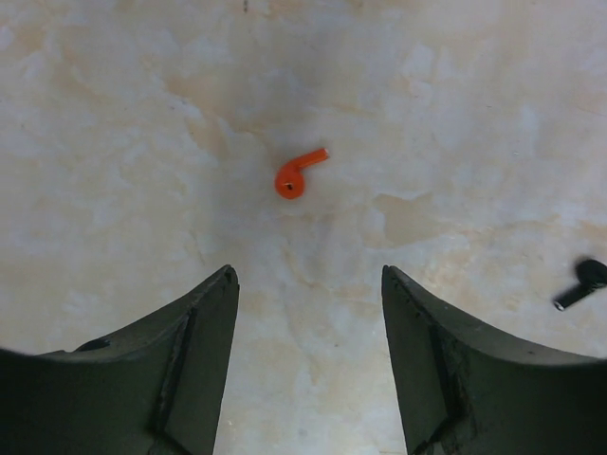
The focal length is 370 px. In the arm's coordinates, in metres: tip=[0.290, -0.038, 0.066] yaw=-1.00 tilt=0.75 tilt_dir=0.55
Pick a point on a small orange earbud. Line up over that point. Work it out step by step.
Small orange earbud: at (289, 184)
Where the gripper would land: (310, 252)
Error right in the image ≈ -0.010 m
Error up in the image ≈ 0.036 m
Image right, in the arm's axes = (cos(yaw), sin(yaw)) = (cos(-1.00), sin(-1.00)) = (0.540, -0.841)
Image up, in the arm's axes = (-sin(yaw), cos(yaw)) = (0.841, 0.540)
Move = error right × image right + error up × image up = -0.010 × (0.540, -0.841) + 0.036 × (0.841, 0.540) = (0.025, 0.028) m
Goal = tip + move = (0.290, -0.038) + (0.025, 0.028) = (0.315, -0.010) m
Distance to move = √(0.025² + 0.028²) = 0.038 m
Already lined up (within 0.02 m)? 0.038 ≥ 0.02, so no
